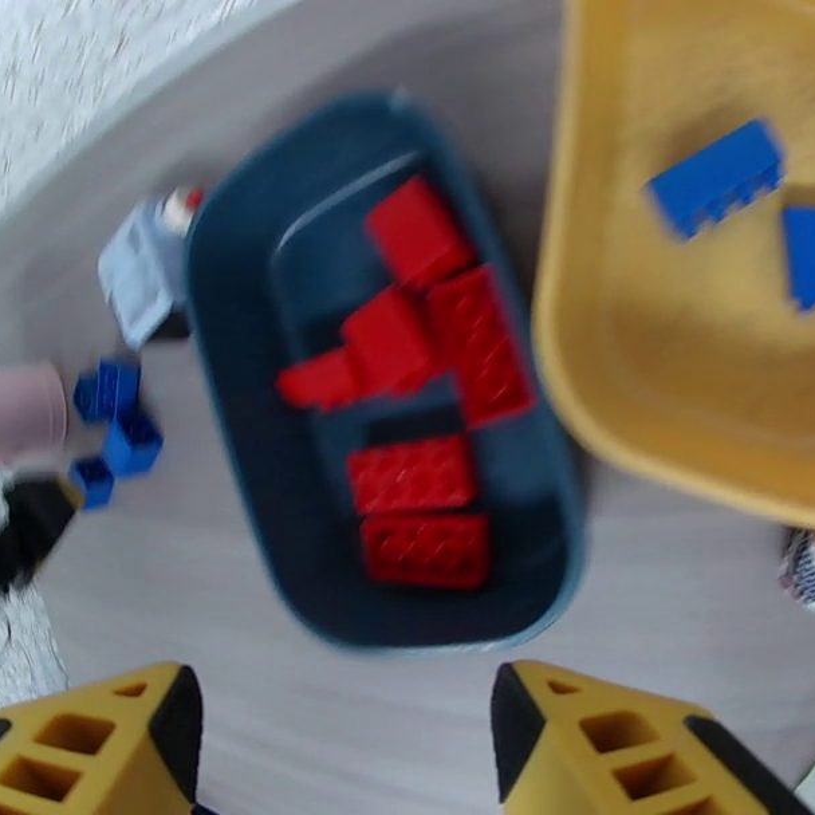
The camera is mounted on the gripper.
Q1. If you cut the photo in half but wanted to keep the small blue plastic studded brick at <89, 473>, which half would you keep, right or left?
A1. left

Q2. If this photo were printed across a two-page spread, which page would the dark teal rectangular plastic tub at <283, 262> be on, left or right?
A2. left

